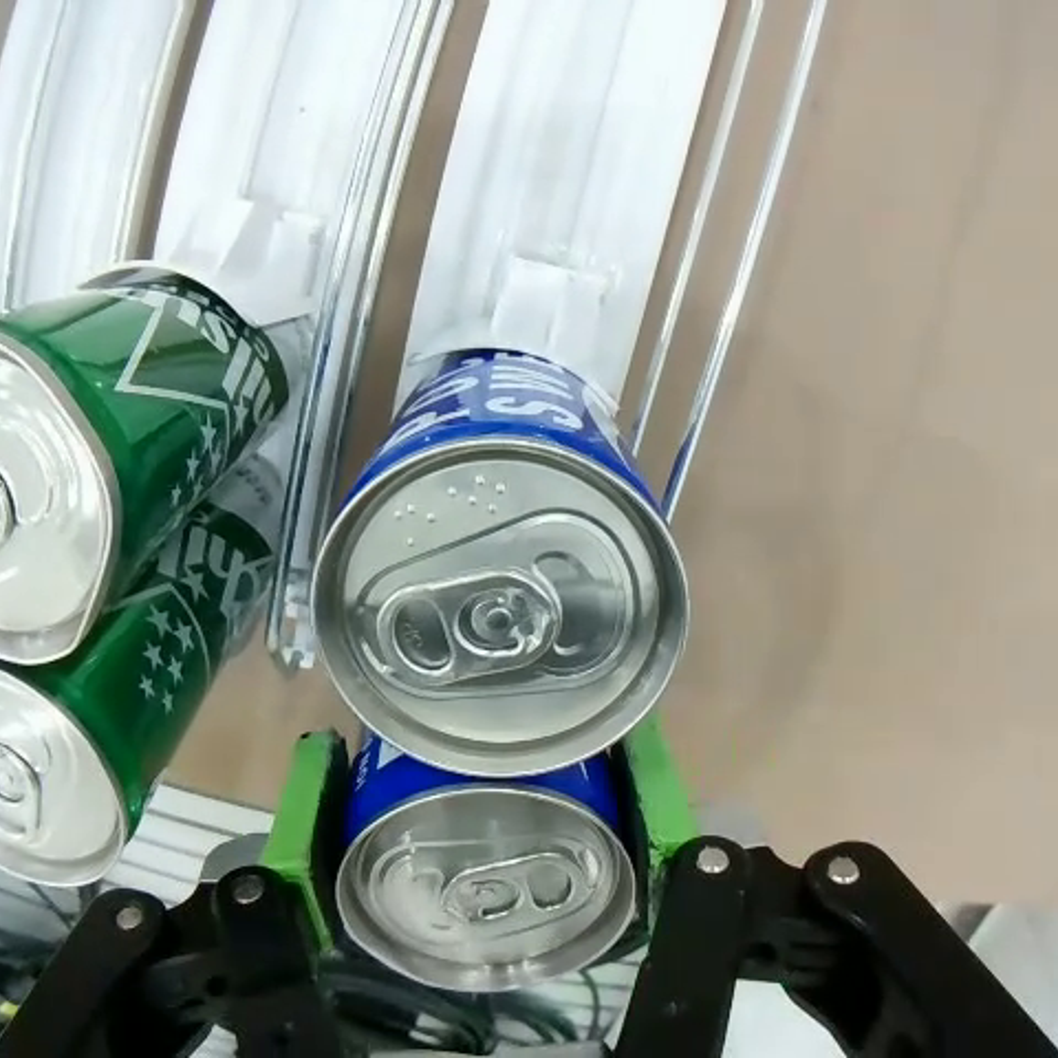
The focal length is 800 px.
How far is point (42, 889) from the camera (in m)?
0.494
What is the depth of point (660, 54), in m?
0.194
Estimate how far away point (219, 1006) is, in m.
0.089
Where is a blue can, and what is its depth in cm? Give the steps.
Location: (499, 594)
Edges: (358, 483), (672, 671)
Apparent span = √((672 - 358)² + (671 - 483)²) = 366 px
Actual span ≈ 5.0 cm
Distance from the camera = focal length · actual span / apparent span = 800 · 5.0 / 366 = 10.9 cm
